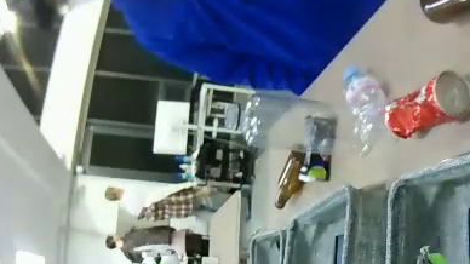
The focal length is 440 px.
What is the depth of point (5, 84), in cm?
325.2
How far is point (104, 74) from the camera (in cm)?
582.2
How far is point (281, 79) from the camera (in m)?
1.036
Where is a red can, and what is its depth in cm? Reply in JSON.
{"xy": [442, 101], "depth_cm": 45.3}
